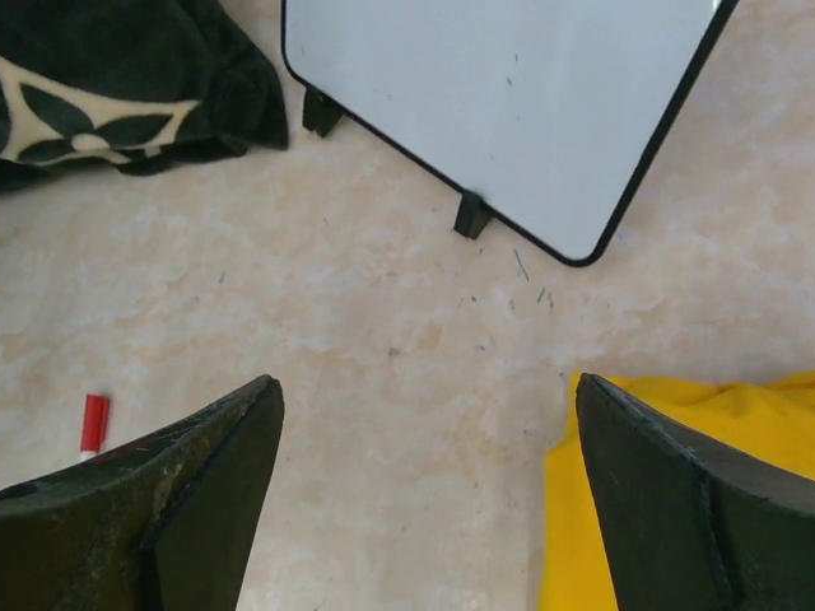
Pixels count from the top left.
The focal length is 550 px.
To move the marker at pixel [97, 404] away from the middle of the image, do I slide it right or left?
Left.
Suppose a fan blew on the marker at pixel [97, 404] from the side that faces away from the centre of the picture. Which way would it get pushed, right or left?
Right.
